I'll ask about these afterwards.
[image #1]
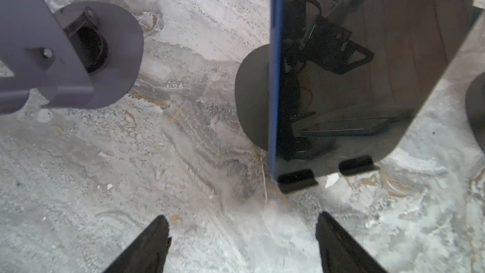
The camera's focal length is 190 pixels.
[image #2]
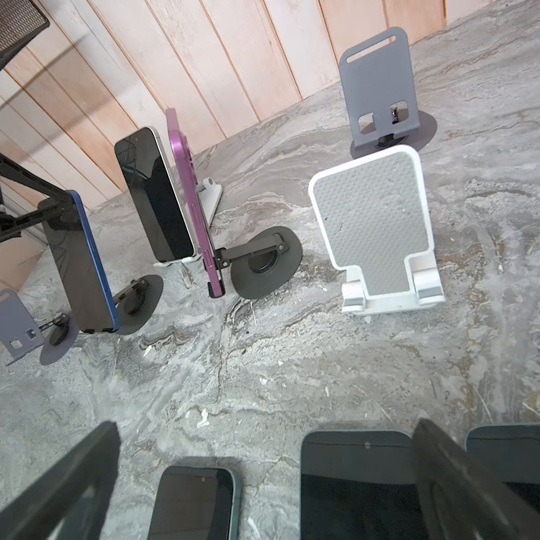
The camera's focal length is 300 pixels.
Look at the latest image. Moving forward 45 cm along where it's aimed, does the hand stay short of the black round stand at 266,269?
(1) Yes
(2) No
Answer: (2)
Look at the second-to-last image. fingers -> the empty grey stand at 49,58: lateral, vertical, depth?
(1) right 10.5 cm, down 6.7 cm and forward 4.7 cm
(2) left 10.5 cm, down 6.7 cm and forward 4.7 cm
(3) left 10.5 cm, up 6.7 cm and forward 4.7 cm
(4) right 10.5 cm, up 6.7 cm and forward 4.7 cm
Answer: (3)
